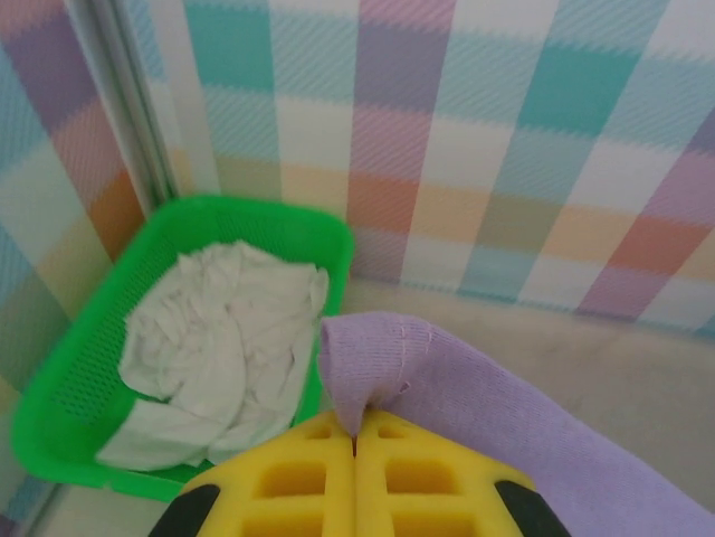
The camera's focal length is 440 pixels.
Input: Distance of the point at (57, 332) from the lens? Use cm.
Output: ~46.4 cm
Input: From the wall at (503, 134), how far is the point at (57, 332)? Use cm.
Output: ~52.3 cm
Input: How far off is the point at (179, 465) from whoever took this picture? Use cm.
Output: ~44.2 cm
